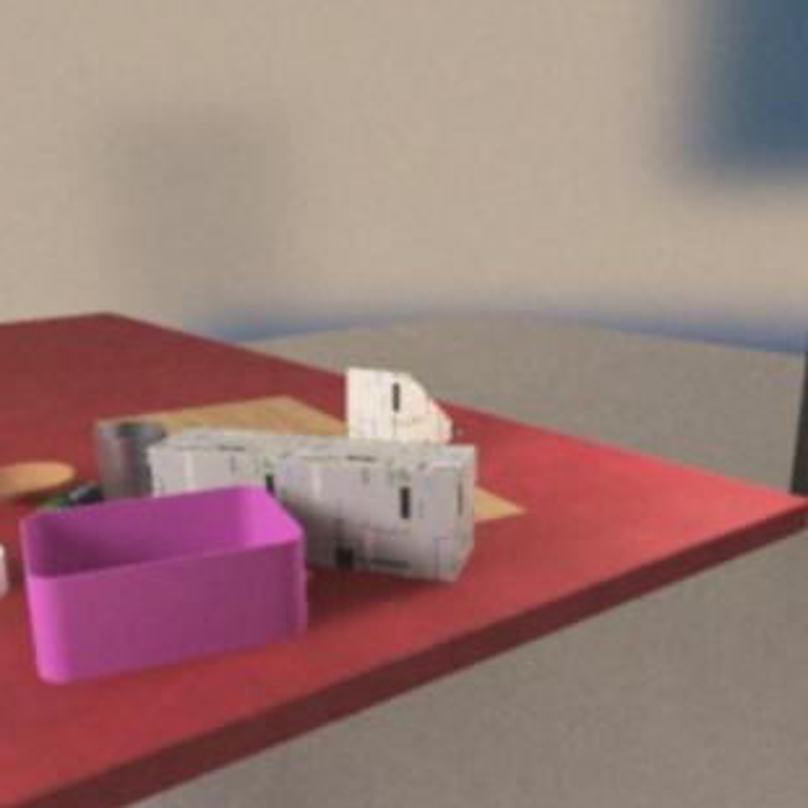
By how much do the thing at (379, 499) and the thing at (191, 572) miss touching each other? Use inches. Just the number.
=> 0.7
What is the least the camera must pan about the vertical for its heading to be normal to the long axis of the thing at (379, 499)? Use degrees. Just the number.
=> 16
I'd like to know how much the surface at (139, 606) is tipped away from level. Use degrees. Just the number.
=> 90
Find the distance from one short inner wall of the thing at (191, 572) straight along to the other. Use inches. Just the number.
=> 6.5
